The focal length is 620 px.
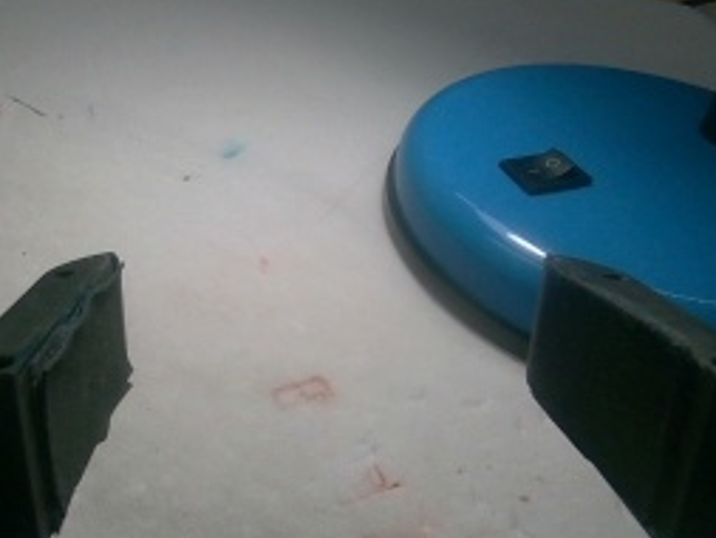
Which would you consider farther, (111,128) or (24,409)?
(111,128)

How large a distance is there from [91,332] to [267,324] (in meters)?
0.083

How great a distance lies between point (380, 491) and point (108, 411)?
0.066m

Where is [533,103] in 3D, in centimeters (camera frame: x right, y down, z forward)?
(5.7, -5.5, 21.3)

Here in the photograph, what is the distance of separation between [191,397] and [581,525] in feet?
0.289

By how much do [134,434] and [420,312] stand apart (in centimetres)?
8.1

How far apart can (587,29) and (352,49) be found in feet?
0.432

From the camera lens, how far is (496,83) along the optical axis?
222 millimetres

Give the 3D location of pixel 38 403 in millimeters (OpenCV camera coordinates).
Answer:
(-35, 15, 64)

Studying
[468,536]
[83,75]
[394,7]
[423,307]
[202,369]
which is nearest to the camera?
[468,536]

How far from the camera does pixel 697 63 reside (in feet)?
1.039

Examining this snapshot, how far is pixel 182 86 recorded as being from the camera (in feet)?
0.828

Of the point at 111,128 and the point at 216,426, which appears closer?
the point at 216,426

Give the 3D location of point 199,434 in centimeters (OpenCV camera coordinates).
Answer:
(-3.6, 3.7, 13.5)

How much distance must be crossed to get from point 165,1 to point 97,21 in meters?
0.042

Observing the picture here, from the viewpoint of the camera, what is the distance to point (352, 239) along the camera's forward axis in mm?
191

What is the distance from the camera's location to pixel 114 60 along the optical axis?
0.865 ft

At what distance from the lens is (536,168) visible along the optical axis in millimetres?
180

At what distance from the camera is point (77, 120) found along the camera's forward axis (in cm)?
22.4

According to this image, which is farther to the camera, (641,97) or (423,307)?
(641,97)

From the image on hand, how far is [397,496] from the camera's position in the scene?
0.131 m

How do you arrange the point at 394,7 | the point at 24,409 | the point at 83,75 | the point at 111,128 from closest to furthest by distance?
the point at 24,409
the point at 111,128
the point at 83,75
the point at 394,7

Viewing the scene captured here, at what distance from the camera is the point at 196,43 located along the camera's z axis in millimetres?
284
